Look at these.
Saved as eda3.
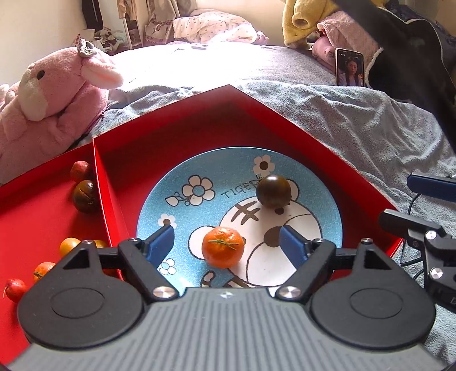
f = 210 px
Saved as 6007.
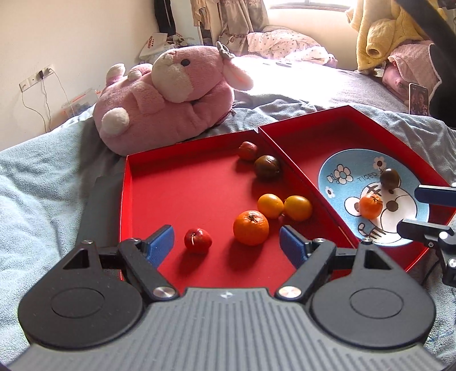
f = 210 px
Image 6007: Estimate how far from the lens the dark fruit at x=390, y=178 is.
About 11.0 inches
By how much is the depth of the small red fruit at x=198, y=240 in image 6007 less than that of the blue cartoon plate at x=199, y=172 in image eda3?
1.5 inches
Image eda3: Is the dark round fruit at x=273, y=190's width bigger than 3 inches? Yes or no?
No
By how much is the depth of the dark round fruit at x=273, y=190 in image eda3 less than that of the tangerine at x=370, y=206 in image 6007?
1.3 inches
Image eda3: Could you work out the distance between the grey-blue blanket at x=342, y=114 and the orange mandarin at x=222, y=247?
About 11.3 inches
